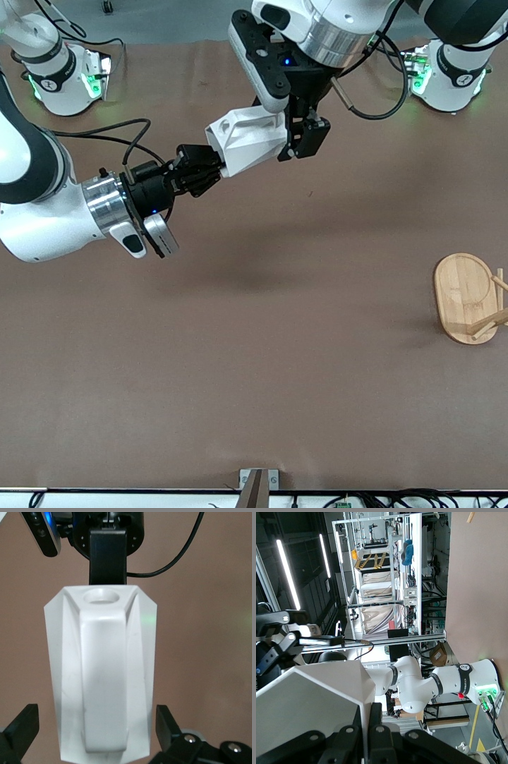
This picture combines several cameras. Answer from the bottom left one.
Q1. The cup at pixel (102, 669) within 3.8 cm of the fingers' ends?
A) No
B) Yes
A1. A

